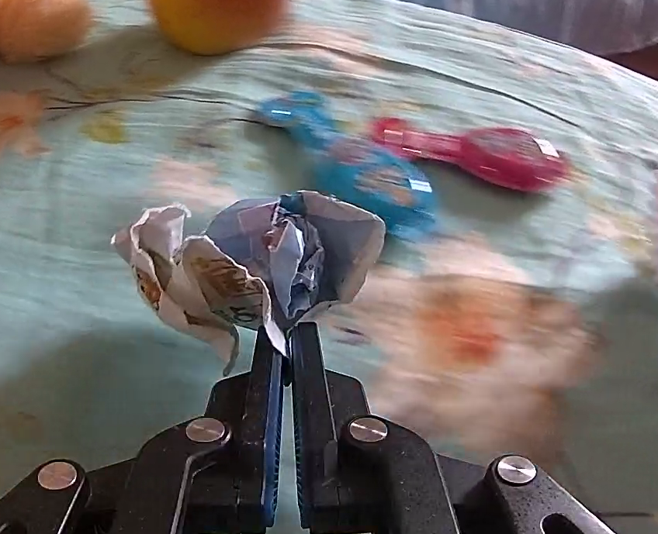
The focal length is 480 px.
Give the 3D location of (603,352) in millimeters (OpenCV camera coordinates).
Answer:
(113, 37, 172)

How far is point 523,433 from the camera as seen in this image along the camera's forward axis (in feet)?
0.49

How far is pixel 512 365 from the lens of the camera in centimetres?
16.4

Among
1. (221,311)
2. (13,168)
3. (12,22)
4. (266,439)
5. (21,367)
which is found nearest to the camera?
(266,439)

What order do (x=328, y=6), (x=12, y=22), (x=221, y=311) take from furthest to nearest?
(x=328, y=6) → (x=12, y=22) → (x=221, y=311)

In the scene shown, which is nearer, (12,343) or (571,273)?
(12,343)

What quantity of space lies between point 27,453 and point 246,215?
0.328 ft

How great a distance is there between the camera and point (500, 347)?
169 mm

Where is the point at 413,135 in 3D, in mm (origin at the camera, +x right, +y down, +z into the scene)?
(43, -65, 231)

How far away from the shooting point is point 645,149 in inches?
10.68

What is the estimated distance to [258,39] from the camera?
0.26m

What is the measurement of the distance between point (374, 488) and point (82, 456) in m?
0.10

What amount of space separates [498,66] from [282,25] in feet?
0.50

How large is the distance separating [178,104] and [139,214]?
0.253 feet

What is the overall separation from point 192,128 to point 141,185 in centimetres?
4.4

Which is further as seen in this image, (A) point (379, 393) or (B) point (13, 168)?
(B) point (13, 168)

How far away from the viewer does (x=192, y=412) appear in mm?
139

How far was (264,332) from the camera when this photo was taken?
0.357ft

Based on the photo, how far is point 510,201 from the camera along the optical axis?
0.22 meters

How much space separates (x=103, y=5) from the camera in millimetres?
290

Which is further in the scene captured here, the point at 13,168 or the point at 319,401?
the point at 13,168

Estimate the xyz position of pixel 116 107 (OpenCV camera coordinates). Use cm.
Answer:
(-11.0, -8.2, 22.1)

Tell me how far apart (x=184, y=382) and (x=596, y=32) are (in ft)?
3.05
